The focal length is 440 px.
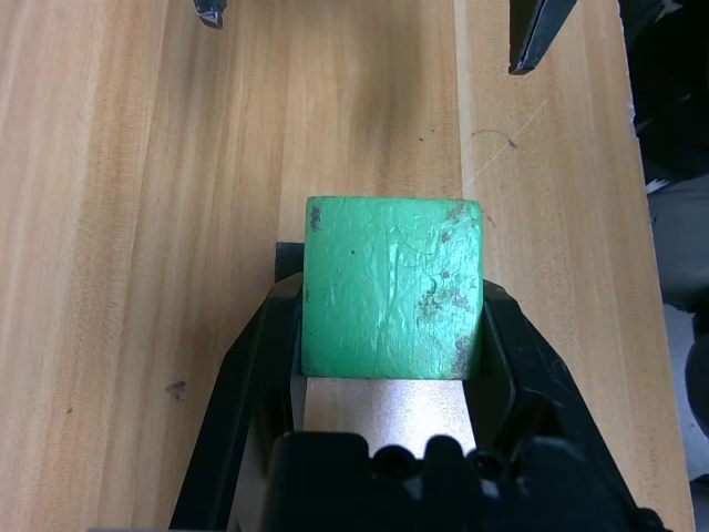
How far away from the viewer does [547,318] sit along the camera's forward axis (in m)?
0.183

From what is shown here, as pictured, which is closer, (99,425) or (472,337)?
(472,337)

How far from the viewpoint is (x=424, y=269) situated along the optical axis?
93mm

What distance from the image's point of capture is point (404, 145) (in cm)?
19.6

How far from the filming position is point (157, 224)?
17.5cm

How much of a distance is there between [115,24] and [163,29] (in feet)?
0.068

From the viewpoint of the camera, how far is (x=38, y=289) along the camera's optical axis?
164mm

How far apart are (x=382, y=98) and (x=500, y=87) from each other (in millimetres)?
58

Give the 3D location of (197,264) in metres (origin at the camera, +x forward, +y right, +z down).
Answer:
(0.174, -0.062, -0.002)

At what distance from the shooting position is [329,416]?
0.165 metres

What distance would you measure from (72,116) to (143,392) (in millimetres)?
119

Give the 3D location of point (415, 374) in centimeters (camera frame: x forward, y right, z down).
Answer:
(9.2, 1.3, 2.2)

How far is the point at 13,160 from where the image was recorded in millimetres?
175

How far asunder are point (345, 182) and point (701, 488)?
357 mm

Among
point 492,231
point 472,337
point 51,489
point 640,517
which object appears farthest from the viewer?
point 492,231

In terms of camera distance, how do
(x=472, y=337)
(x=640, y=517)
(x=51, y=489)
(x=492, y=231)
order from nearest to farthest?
1. (x=640, y=517)
2. (x=472, y=337)
3. (x=51, y=489)
4. (x=492, y=231)

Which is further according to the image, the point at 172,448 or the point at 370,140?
the point at 370,140

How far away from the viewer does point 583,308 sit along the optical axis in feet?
0.610

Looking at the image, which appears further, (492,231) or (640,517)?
(492,231)

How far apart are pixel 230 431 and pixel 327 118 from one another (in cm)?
15.6

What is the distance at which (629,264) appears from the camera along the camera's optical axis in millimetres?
194

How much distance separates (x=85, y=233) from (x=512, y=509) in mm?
178

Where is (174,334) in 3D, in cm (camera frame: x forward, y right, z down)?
(16.6, -6.9, 2.5)
